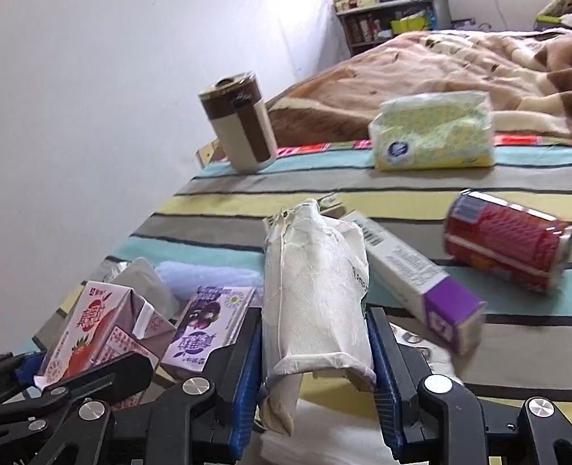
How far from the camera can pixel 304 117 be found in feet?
2.220

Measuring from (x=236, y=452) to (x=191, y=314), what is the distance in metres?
0.177

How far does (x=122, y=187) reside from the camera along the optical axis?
1.213 metres

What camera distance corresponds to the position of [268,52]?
5.521 feet

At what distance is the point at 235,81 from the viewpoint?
445mm

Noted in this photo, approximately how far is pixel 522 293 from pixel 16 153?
1281mm

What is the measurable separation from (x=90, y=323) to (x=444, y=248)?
244 mm

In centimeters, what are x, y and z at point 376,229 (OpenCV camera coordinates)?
(6.4, -0.2, 24.2)

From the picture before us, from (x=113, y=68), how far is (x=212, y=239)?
3.596 ft

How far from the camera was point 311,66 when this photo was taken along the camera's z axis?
1.967 meters

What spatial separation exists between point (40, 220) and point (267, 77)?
1287 mm

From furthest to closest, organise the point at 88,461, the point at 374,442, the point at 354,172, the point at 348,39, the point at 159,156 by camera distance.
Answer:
the point at 348,39 > the point at 159,156 > the point at 354,172 > the point at 374,442 > the point at 88,461

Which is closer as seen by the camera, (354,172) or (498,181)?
(498,181)

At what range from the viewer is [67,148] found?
1.020 m

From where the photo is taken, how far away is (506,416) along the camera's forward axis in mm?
61

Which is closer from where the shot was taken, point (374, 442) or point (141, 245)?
point (374, 442)

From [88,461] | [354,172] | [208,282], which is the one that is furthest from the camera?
[354,172]

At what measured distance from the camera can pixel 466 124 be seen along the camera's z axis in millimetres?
313

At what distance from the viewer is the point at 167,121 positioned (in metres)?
1.318

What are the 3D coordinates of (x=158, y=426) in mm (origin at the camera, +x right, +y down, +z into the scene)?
(-28, 41, 63)

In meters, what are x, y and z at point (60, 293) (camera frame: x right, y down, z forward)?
(-0.809, 0.215, 1.059)

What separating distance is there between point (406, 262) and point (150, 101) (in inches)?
51.75
